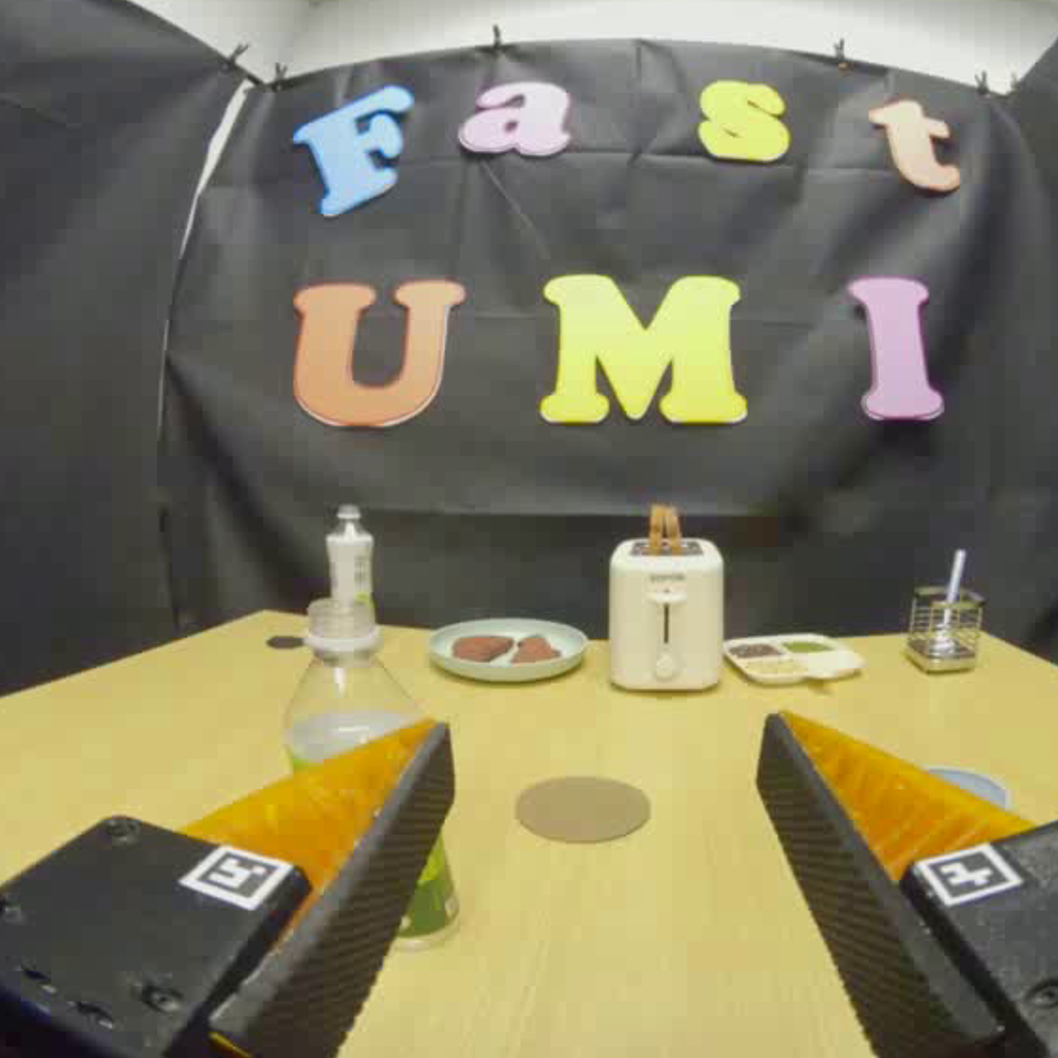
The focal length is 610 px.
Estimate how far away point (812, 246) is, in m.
0.968
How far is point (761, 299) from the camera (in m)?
0.972
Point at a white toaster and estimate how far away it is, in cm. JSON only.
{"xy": [669, 612], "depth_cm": 61.1}
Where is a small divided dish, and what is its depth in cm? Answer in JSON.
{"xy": [795, 659], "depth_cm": 66.5}
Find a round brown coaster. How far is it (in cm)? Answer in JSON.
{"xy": [583, 811], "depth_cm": 36.0}
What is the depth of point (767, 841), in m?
0.314
